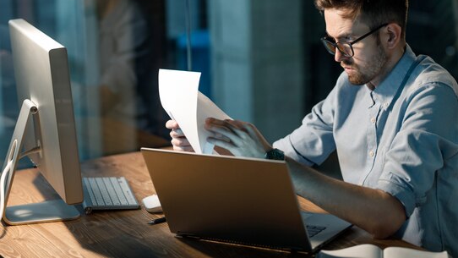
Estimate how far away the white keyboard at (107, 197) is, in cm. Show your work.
Edge pixels: (82, 205), (137, 201)
Actual size ≈ 14.8 cm
Apparent size = sqrt((137 - 82)^2 + (205 - 201)^2) = 55 px
Focal length ≈ 1120 px
Distance = focal length * actual size / apparent size = 1120 * 14.8 / 55 = 301.4 cm
